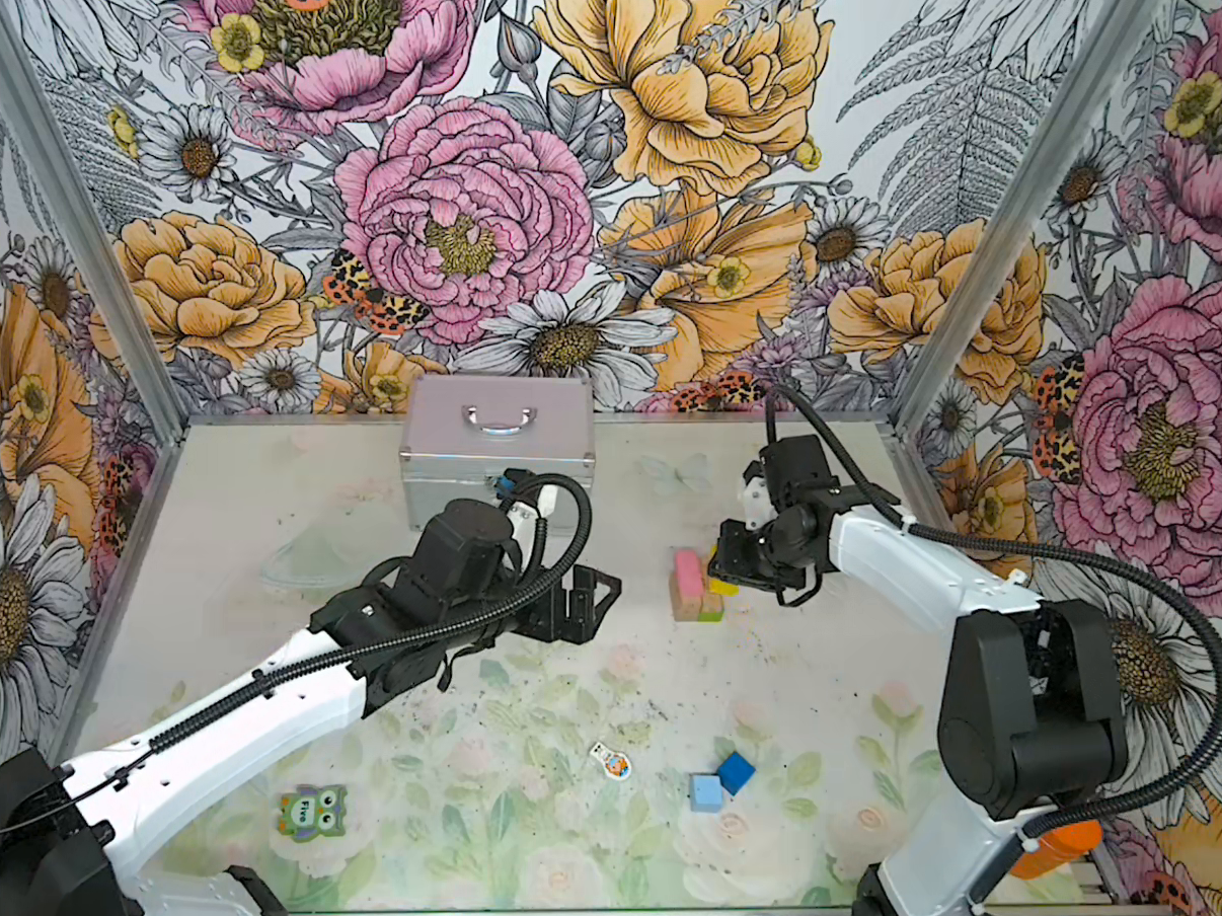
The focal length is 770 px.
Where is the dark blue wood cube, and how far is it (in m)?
(735, 772), 0.861 m
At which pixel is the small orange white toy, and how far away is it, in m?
(617, 764), 0.869 m
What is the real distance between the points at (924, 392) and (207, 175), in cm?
109.0
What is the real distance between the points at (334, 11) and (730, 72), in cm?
44.5
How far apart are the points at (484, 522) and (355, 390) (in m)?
0.711
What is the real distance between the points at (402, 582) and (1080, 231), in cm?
89.6
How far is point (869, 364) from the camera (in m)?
1.214
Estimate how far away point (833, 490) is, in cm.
70.7
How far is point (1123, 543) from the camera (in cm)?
84.8
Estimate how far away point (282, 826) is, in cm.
83.0
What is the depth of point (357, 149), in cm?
94.2
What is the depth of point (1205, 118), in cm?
74.5
